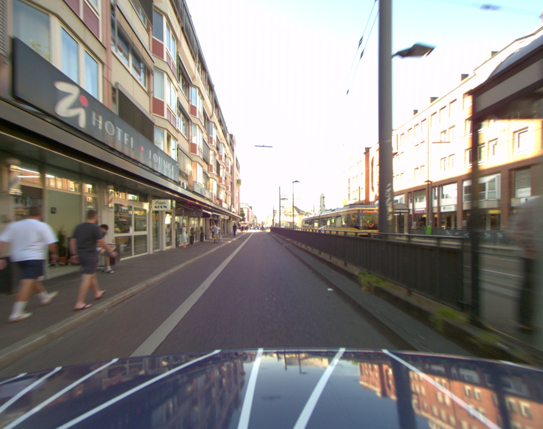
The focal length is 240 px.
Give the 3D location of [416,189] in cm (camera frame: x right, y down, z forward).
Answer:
(2043, -339, 3547)

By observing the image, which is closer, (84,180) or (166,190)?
(84,180)

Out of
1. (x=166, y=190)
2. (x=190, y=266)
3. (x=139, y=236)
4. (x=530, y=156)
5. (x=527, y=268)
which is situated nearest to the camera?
(x=527, y=268)

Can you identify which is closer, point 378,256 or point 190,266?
point 378,256

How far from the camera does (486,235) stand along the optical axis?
8.53ft

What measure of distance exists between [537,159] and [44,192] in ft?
101

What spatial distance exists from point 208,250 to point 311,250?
288 inches

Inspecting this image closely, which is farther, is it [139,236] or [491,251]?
[139,236]

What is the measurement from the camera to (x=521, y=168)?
2214 centimetres

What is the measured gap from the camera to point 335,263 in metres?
7.71

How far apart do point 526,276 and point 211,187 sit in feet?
84.0

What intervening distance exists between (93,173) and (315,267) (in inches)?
286

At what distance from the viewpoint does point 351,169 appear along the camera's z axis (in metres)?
60.8

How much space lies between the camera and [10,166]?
190 inches

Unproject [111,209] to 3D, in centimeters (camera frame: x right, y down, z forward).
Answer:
(-558, -16, 818)

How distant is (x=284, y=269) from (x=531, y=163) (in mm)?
24811

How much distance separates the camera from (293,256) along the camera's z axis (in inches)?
478

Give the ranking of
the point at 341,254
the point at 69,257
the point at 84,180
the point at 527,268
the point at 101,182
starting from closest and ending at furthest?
1. the point at 527,268
2. the point at 69,257
3. the point at 341,254
4. the point at 84,180
5. the point at 101,182

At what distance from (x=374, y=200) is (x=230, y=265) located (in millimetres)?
46385

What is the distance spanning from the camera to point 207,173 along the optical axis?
23.5 m

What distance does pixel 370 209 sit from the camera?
841 inches

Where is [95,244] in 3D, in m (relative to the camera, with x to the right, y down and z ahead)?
(-3.15, 0.54, 4.16)

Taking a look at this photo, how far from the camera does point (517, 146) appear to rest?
2256cm
